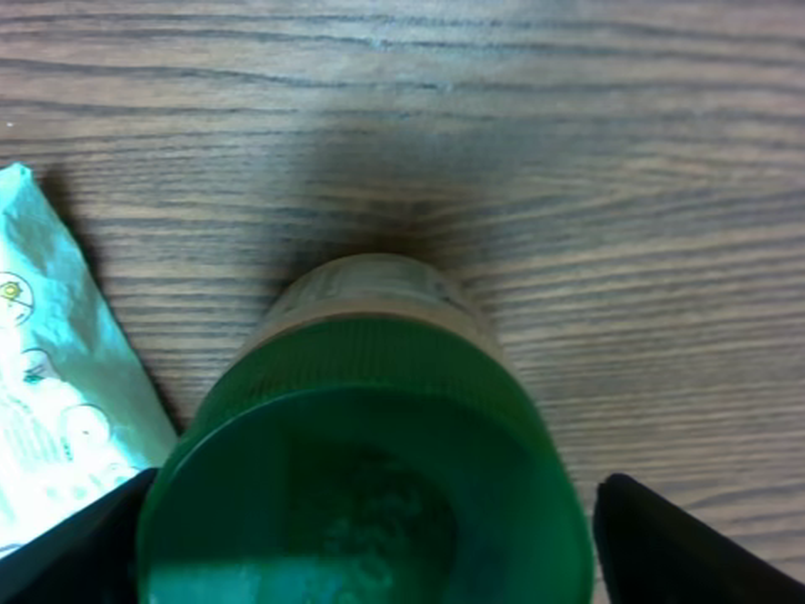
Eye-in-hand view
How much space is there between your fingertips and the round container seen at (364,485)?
2.2 centimetres.
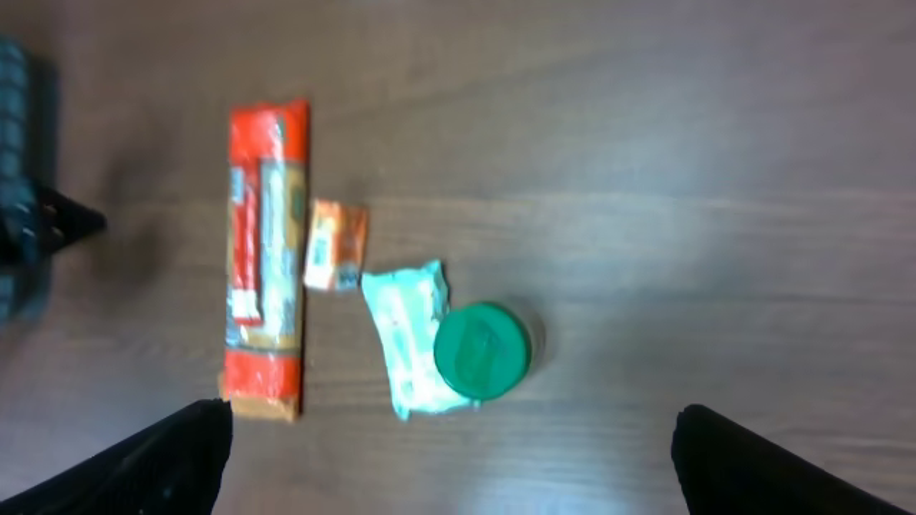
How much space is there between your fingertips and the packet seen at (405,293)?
30.5 centimetres.
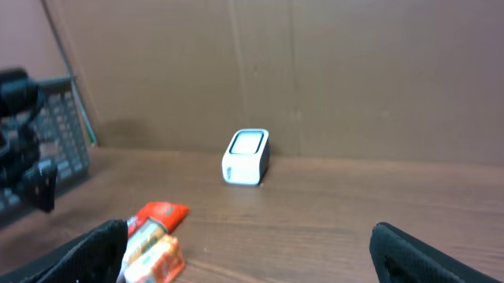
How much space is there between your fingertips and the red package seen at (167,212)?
40.5 centimetres.
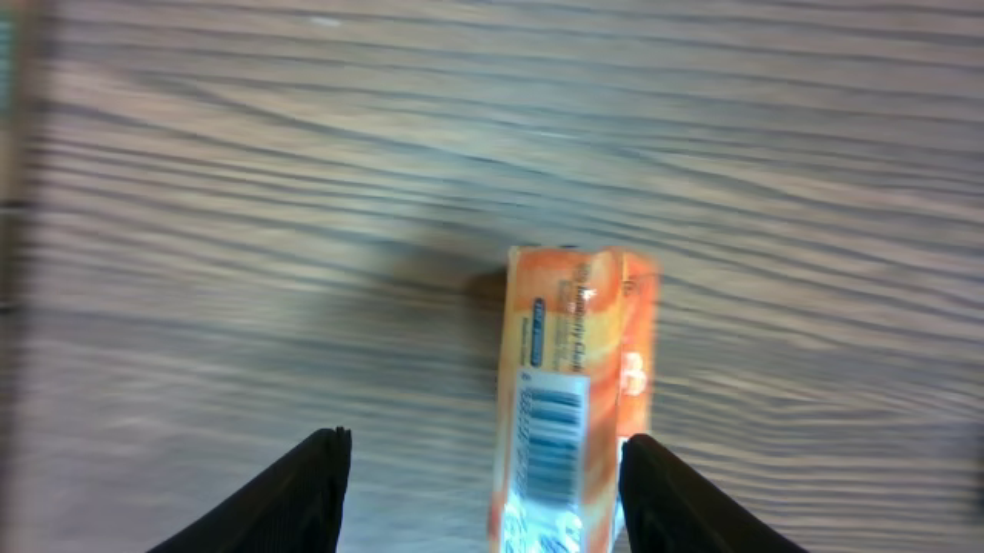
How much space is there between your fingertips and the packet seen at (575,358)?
2.5 centimetres.
